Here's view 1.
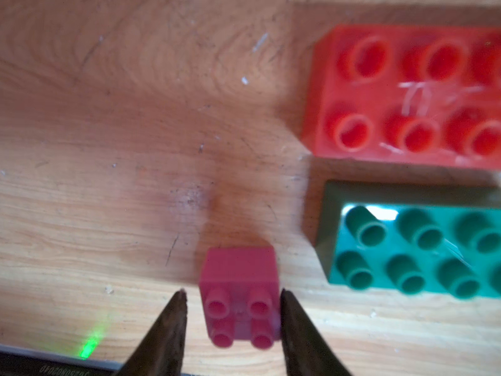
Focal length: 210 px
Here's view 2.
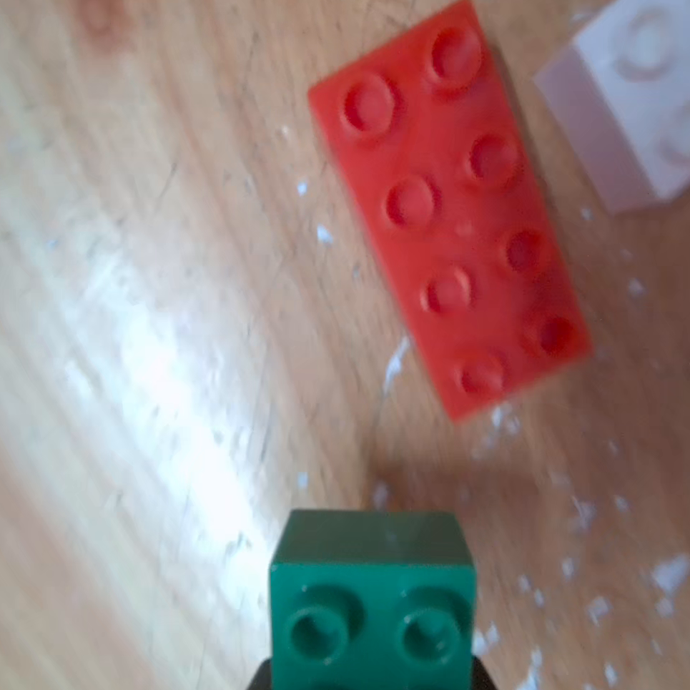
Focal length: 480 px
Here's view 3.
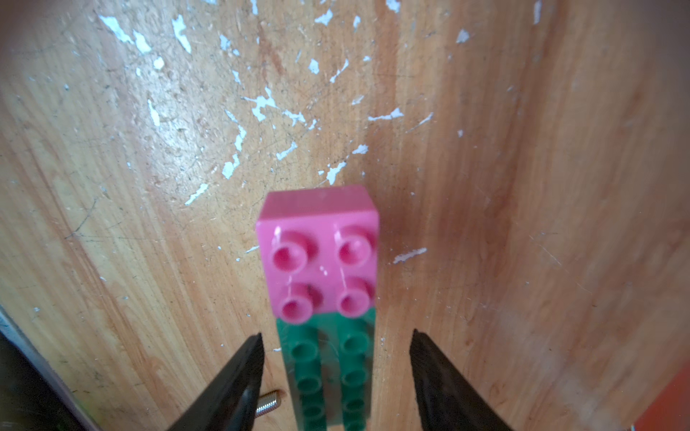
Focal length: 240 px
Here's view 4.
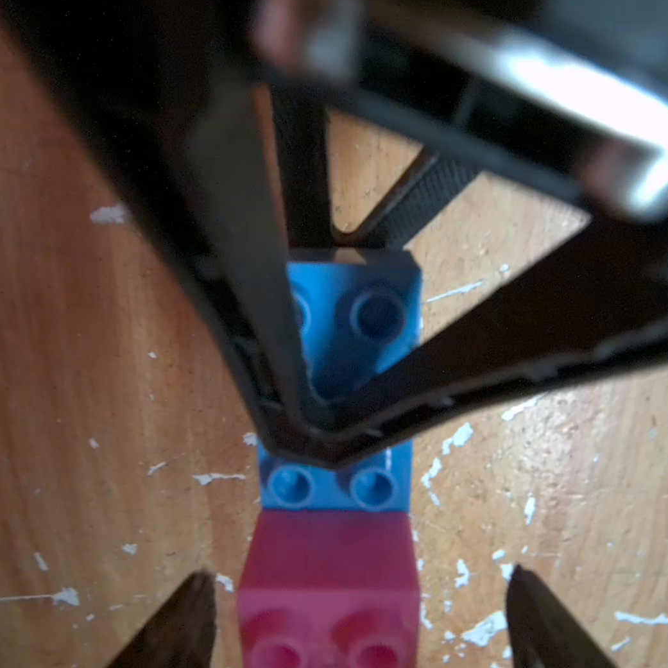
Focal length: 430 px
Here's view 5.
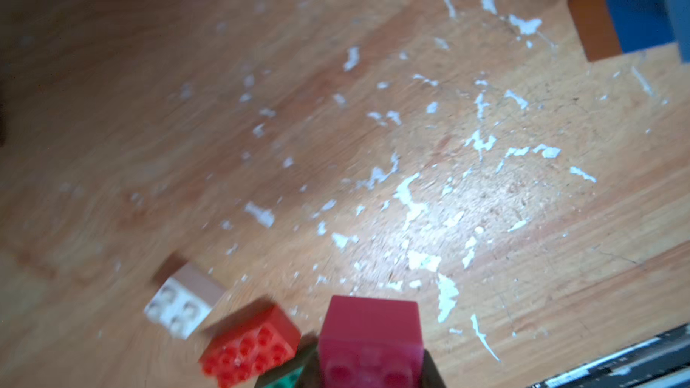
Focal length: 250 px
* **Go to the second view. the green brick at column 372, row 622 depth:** 74 millimeters.
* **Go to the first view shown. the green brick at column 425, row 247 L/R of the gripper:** Right.
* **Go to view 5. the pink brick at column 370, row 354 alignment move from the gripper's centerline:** 1 millimeter to the right; 16 millimeters up.
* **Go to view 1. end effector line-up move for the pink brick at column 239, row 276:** 4 millimeters to the right; 19 millimeters up.
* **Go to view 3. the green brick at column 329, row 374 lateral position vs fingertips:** 3 millimeters to the left.
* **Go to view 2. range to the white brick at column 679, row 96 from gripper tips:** 115 millimeters.
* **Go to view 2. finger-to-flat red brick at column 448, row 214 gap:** 85 millimeters.
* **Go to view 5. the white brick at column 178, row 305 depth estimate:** 162 millimeters.
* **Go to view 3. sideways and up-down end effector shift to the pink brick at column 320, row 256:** 5 millimeters to the left; 48 millimeters up.
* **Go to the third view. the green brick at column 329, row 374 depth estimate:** 83 millimeters.
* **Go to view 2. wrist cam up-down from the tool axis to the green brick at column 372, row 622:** 27 millimeters up.
